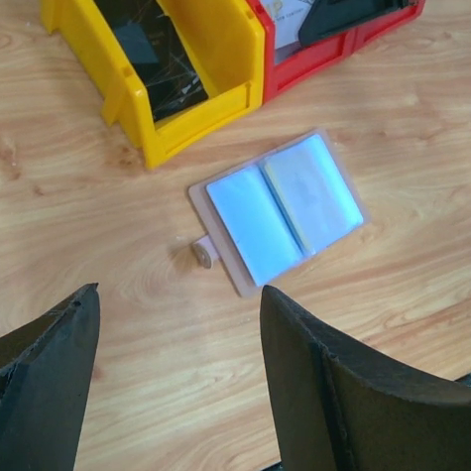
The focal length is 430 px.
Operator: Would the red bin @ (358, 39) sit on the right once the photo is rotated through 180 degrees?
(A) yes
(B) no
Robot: B
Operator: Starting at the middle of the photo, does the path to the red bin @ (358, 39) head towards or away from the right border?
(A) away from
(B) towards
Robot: B
